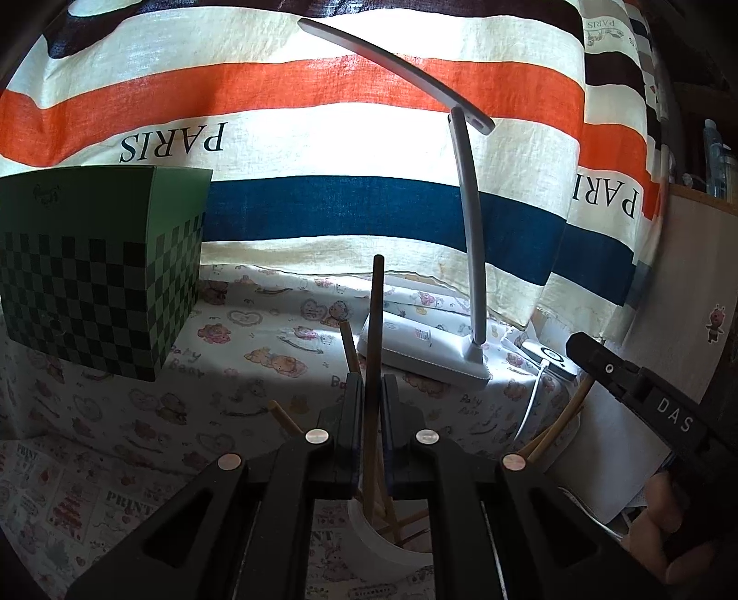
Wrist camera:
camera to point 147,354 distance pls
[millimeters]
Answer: 135 millimeters.
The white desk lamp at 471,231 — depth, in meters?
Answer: 0.23 meters.
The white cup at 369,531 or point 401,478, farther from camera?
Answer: The white cup at 369,531.
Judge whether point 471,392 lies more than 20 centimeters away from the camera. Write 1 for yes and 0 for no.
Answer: 1
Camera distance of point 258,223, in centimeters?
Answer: 26 centimeters.
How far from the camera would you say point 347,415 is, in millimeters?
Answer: 90 millimeters.
